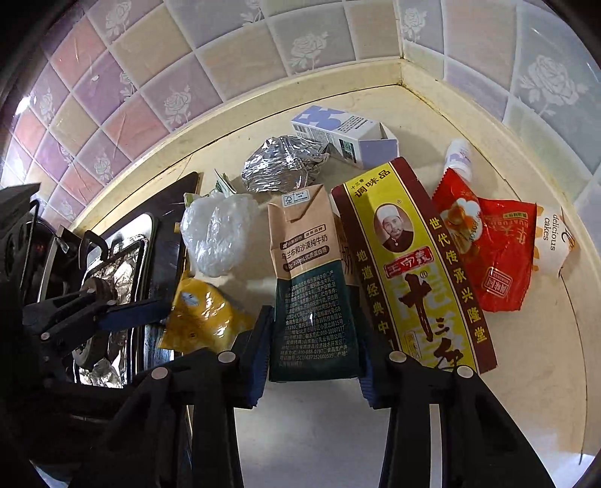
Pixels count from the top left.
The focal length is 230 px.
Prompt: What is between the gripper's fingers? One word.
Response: Bag

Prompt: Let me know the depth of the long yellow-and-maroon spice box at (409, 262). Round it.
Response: 12 cm.

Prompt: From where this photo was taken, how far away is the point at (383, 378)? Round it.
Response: 7 cm.

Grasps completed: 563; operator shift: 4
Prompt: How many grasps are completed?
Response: 563 grasps

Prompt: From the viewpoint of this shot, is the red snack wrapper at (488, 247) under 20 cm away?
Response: Yep.

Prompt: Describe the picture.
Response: A black gripper reaches toward a brown and green bag on a cream kitchen counter, among a yellow and maroon box, a red packet, crumpled foil and other packages, with a stove at the left and pastel tiles behind.

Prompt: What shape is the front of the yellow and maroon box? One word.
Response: Rectangular

